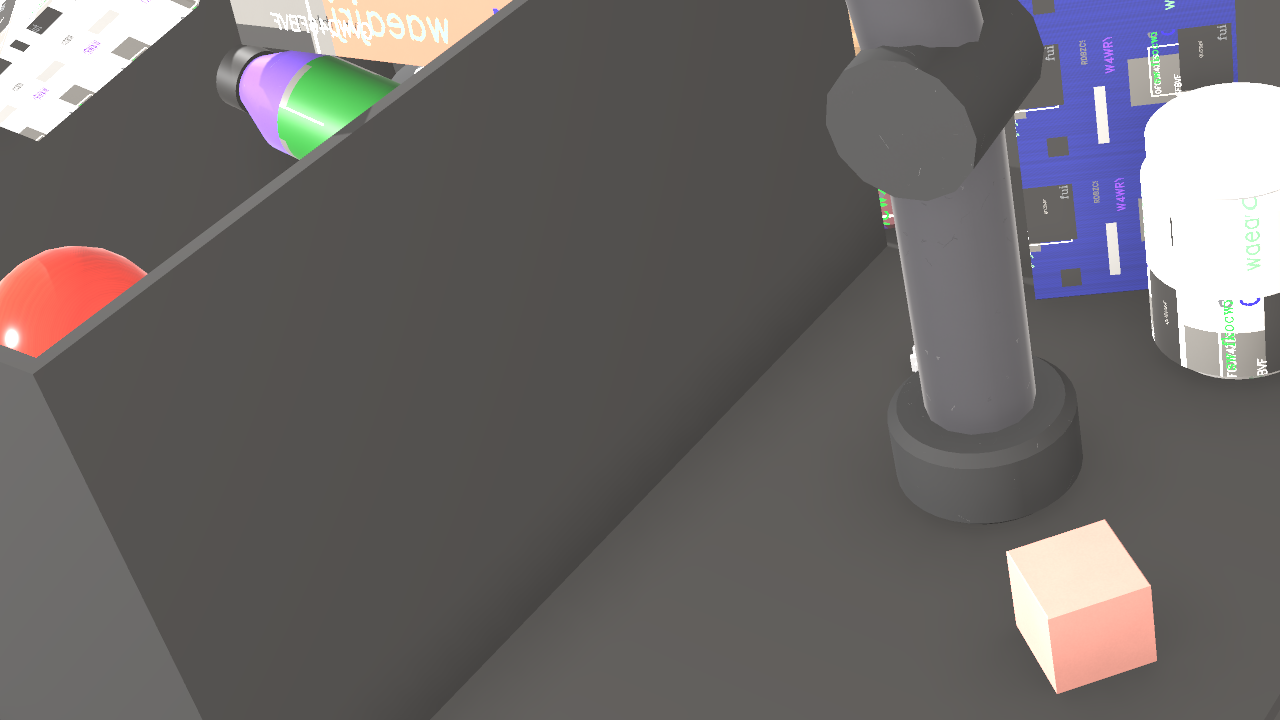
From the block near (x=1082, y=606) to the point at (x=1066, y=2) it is 25cm.
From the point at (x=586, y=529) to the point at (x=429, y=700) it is 10cm.
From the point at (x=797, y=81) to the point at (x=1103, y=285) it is 16cm.
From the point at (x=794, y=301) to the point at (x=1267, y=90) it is 21cm.
